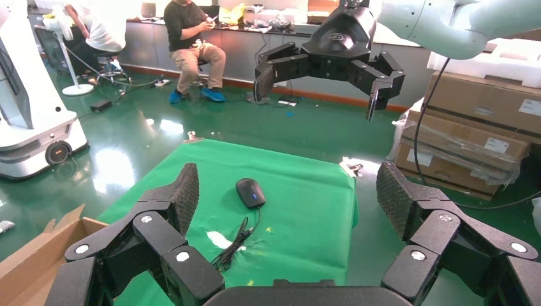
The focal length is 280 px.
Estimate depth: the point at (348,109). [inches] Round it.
125 in
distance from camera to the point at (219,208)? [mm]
706 mm
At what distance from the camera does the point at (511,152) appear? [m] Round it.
1.63 m
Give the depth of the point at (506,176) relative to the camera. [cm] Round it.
172 cm
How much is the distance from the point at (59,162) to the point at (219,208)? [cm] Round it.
214 cm
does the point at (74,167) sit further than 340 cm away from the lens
No
